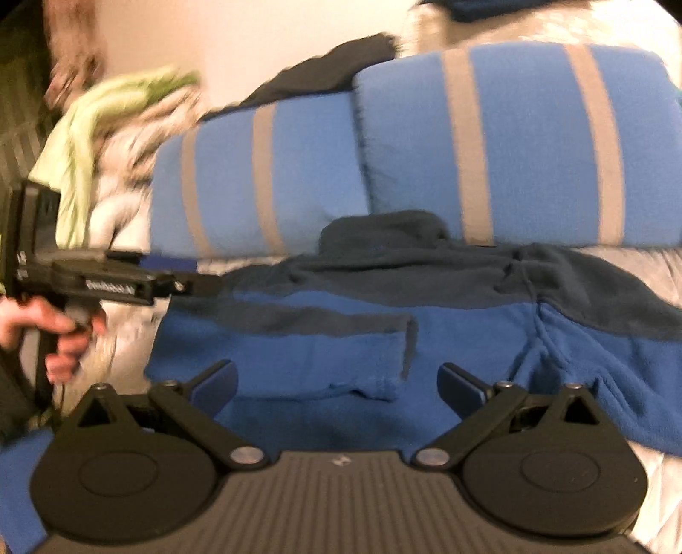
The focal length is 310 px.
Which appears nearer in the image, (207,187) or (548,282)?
(548,282)

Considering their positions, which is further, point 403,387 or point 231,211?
point 231,211

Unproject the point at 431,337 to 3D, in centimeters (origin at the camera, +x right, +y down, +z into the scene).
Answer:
(9.5, 5.1, 32.2)

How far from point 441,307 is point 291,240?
32.6 cm

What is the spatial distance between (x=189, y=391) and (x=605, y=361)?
315 mm

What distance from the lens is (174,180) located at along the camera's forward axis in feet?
2.08

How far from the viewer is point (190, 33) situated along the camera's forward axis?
754 millimetres

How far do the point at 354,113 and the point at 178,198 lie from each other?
42.5 centimetres

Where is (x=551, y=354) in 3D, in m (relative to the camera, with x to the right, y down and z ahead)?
(0.187, 0.058, 0.234)

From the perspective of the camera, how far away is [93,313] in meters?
0.19

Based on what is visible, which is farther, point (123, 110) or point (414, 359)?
point (123, 110)

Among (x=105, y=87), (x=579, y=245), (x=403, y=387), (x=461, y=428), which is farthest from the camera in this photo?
(x=105, y=87)

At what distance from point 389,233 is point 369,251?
4.3cm

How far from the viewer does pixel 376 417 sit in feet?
0.84

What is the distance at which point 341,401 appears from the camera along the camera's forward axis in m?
0.28

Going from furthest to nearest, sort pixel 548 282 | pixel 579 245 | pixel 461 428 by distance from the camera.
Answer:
pixel 579 245 > pixel 548 282 > pixel 461 428

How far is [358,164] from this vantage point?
51.3 centimetres

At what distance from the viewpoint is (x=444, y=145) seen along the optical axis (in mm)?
412

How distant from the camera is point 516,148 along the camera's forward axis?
36.2 cm

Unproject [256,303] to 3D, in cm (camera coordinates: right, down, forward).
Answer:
(-11.3, 2.0, 42.3)

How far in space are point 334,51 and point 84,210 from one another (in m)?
0.64

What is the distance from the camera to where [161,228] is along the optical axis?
677 mm

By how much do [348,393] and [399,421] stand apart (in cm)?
5.7
